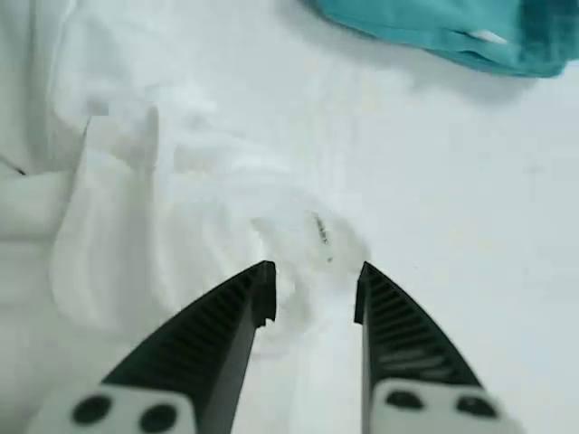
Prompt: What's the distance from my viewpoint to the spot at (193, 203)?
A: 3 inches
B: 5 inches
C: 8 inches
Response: C: 8 inches

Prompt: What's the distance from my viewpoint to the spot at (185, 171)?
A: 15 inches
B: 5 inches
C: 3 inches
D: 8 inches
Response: D: 8 inches

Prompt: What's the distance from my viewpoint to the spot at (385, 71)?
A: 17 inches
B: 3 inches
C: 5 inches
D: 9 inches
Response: D: 9 inches

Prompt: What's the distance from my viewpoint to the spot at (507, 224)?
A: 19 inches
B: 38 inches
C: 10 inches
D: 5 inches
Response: C: 10 inches

